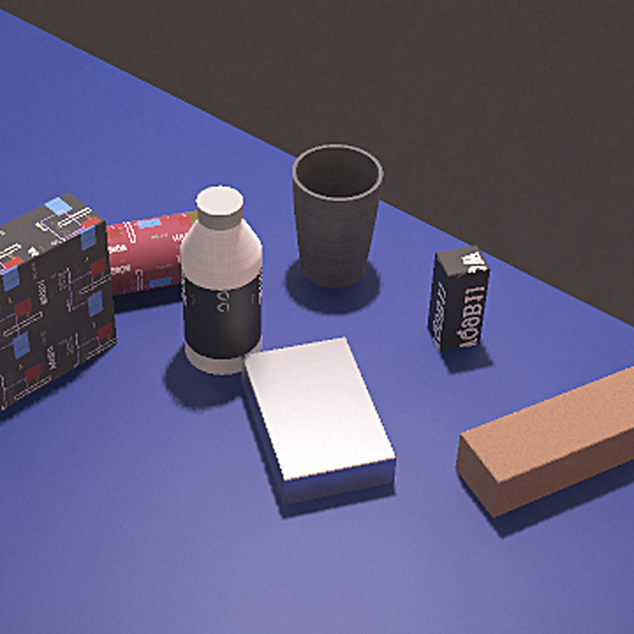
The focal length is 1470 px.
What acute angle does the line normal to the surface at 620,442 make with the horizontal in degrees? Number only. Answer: 1
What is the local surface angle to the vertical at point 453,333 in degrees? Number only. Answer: 0
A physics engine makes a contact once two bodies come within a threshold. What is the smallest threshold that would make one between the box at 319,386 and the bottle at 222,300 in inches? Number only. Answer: 0.3
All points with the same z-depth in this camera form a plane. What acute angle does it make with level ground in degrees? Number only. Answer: 47
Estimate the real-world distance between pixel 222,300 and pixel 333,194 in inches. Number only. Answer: 6.5
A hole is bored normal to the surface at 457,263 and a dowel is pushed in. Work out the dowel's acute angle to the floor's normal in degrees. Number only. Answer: 1
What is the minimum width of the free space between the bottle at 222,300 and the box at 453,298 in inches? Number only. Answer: 4.8
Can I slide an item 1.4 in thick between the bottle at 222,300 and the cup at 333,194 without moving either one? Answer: Yes
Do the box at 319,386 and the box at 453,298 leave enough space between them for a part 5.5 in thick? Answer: No
